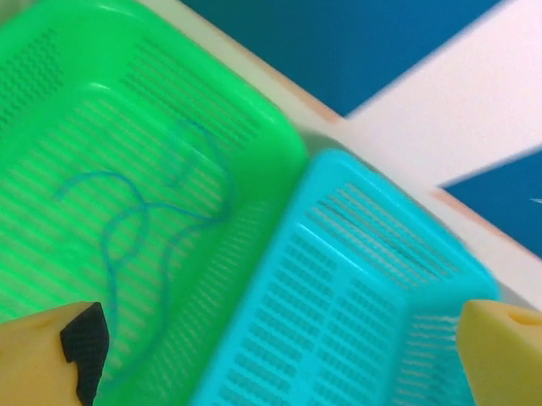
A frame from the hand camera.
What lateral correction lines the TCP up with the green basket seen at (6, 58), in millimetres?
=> 190 left
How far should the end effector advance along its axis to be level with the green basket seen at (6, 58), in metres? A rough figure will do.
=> 0.22
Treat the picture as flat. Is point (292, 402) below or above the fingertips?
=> below
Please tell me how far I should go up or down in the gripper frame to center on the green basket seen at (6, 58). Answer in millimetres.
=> 21 up
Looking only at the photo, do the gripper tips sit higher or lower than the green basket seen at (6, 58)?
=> lower
